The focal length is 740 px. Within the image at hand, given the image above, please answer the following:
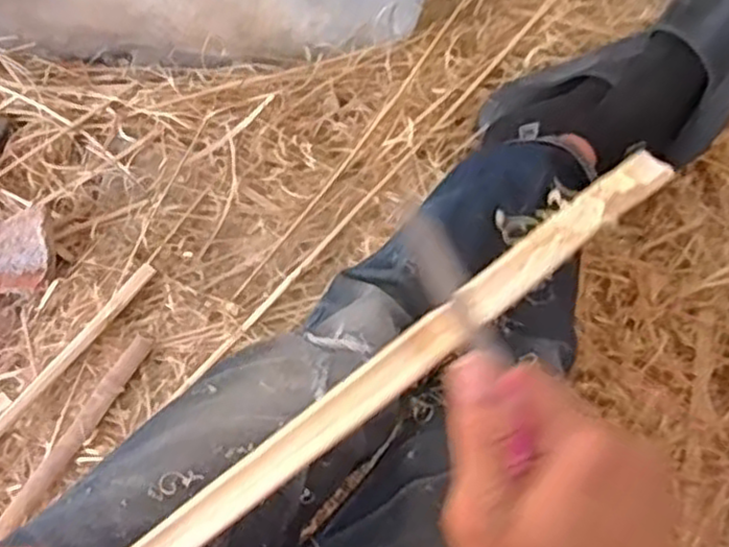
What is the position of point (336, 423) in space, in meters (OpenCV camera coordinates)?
(-0.015, 0.066, 0.328)

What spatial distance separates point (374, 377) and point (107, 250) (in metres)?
0.63

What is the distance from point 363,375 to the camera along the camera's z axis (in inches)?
13.31

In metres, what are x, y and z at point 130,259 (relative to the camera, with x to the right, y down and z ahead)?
(-0.289, -0.017, 0.870)

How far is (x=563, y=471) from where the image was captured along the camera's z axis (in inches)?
11.92

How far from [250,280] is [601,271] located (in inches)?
15.60

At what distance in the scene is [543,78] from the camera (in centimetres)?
101.6

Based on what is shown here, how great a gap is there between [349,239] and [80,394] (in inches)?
14.85

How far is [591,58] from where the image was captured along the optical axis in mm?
1019

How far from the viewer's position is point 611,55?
3.300ft

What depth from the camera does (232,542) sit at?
509 mm

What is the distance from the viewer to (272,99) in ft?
3.12

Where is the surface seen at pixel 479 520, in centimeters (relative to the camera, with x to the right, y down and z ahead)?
(4.1, 9.6, 30.3)

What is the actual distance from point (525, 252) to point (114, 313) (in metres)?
0.60

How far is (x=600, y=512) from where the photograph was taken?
299 mm

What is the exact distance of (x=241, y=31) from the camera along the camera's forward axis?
38.41 inches
